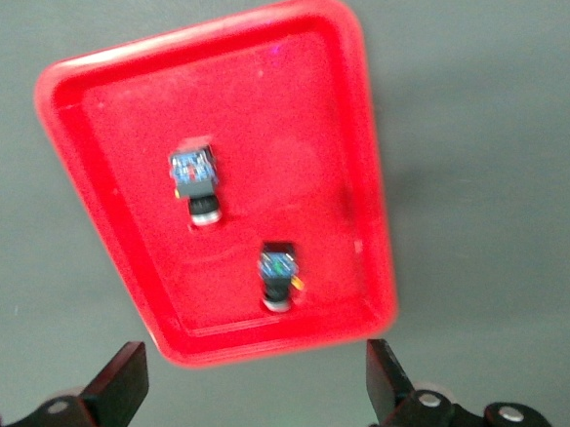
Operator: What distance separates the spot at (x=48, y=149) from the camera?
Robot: 348 mm from the camera.
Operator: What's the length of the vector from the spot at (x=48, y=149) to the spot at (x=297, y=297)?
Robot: It comes to 287 mm.
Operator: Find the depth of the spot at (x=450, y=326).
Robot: Depth: 436 mm.
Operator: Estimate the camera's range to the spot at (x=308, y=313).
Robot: That's 425 mm.
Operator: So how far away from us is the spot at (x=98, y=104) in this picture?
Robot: Estimated at 330 mm.
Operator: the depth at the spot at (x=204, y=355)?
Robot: 425 mm, roughly.
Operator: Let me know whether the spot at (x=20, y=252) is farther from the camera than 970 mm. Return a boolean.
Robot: False
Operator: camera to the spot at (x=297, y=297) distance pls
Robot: About 417 mm from the camera.
